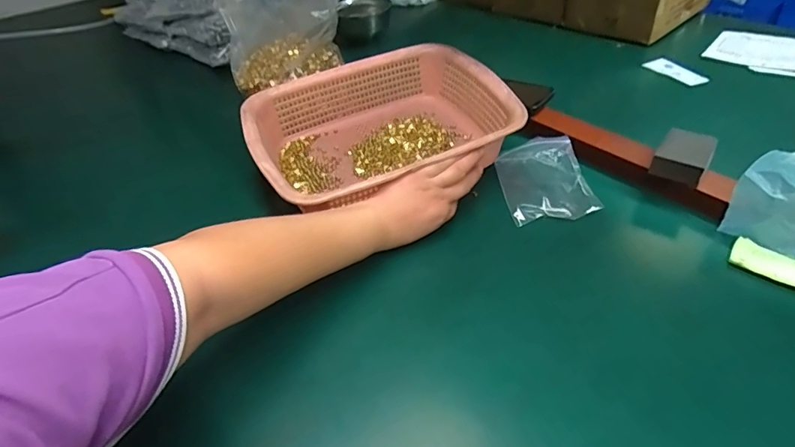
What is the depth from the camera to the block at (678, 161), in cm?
52.6
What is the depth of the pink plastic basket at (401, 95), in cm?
56.9
